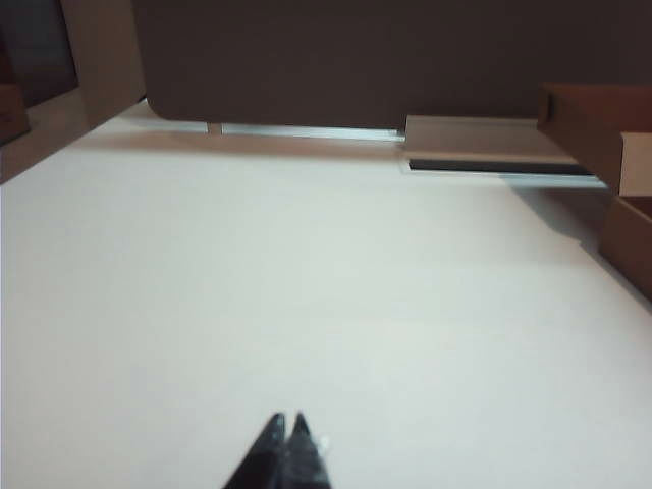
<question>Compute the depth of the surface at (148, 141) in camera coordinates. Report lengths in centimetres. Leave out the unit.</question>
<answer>75.0</answer>
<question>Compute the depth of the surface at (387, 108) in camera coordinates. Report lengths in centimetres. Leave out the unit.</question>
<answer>74.1</answer>
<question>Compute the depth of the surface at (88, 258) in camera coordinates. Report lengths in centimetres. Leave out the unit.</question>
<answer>44.0</answer>
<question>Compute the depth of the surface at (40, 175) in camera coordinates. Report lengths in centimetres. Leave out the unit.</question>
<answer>61.3</answer>
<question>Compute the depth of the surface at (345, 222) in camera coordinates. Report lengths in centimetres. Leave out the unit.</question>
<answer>51.7</answer>
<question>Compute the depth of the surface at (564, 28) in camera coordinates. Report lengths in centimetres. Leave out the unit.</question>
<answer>66.1</answer>
